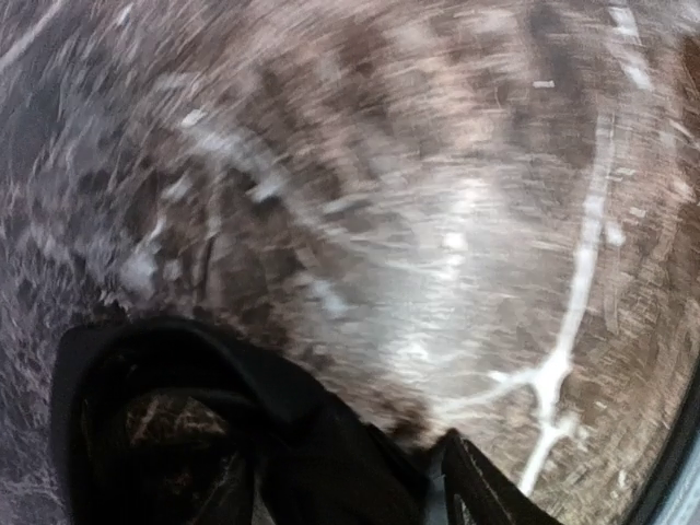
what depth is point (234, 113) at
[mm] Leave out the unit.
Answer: 91
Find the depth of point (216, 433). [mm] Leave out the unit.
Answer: 92
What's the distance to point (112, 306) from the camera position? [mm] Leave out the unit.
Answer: 88
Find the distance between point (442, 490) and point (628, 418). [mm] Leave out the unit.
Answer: 115
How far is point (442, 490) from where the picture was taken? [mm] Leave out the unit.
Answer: 77
